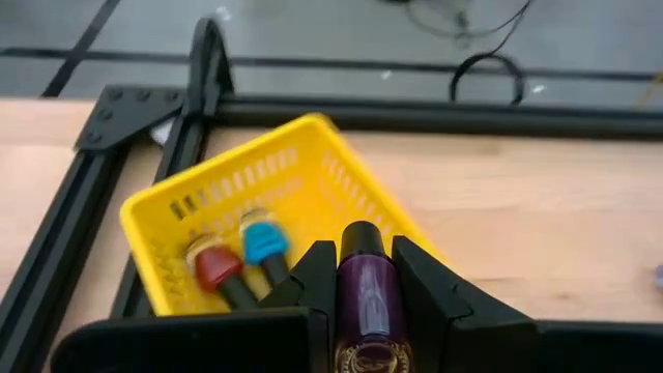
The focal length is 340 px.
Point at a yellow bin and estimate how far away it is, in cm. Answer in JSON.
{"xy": [300, 155], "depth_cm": 20.2}
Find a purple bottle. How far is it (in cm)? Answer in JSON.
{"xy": [365, 295], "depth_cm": 7.3}
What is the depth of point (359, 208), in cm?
18.6
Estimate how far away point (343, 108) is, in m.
0.251
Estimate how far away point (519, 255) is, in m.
0.215
